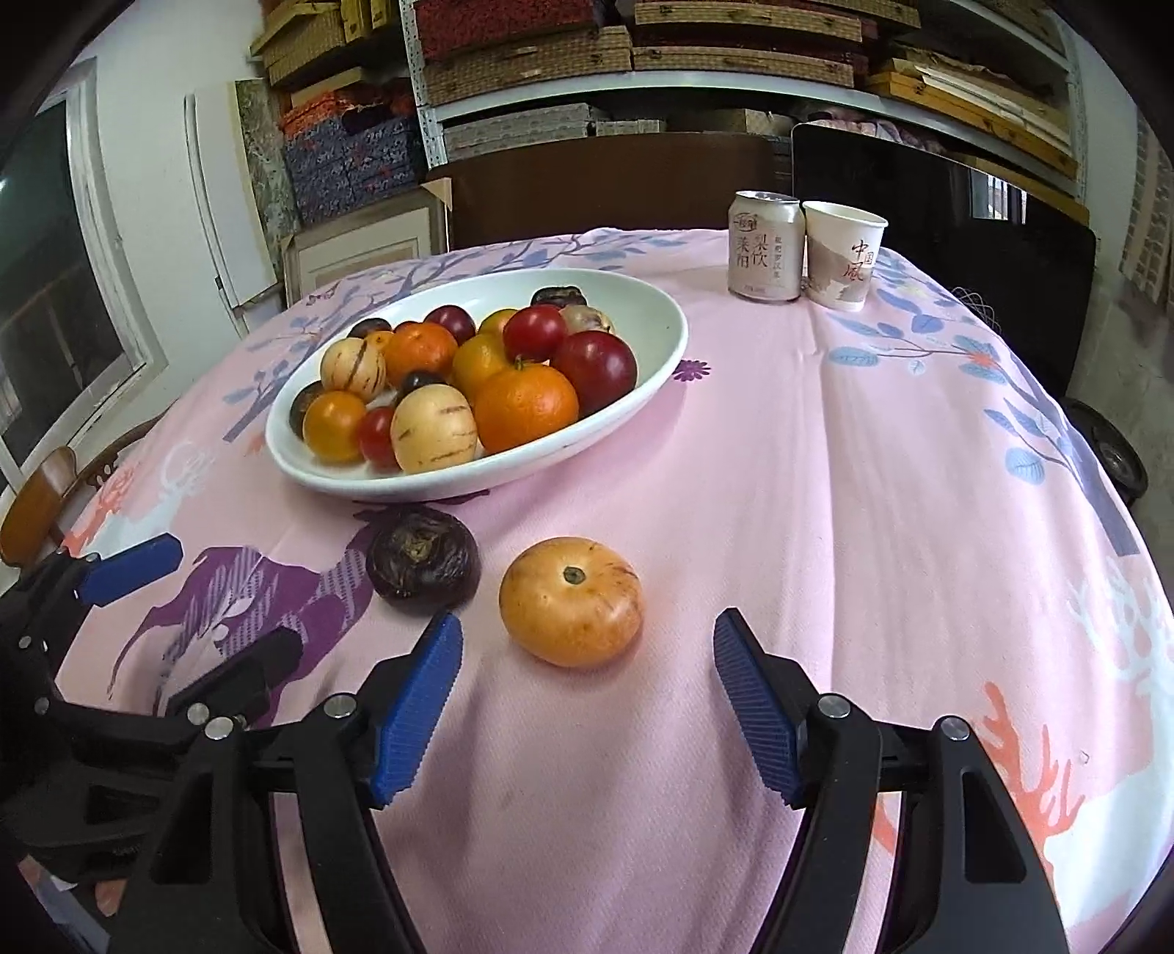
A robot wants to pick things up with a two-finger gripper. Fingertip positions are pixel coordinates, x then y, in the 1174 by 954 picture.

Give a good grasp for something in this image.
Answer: [[482, 647], [671, 585]]

